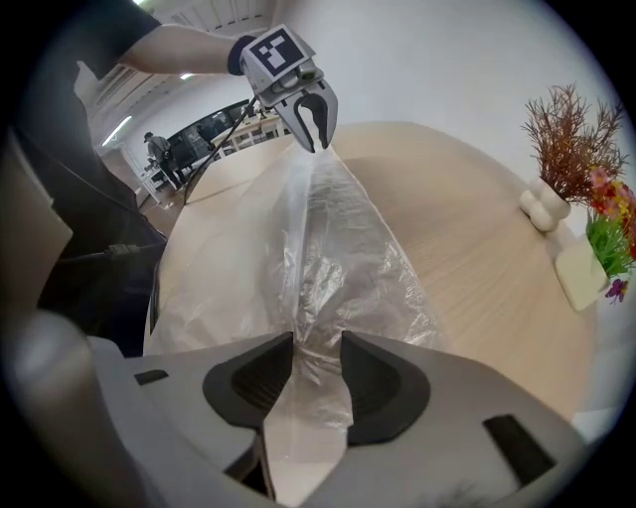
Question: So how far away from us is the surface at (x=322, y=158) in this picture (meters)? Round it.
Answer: 0.29 meters or so.

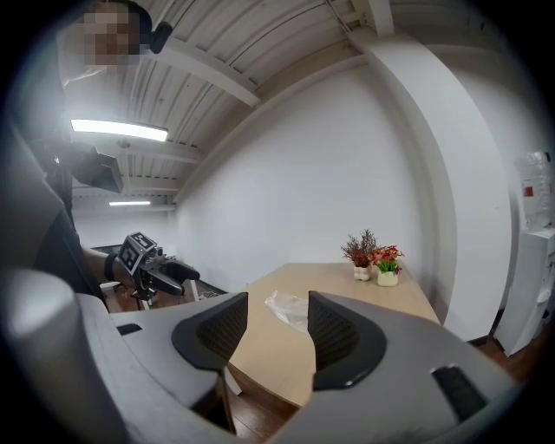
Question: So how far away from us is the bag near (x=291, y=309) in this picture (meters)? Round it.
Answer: 0.52 meters or so.

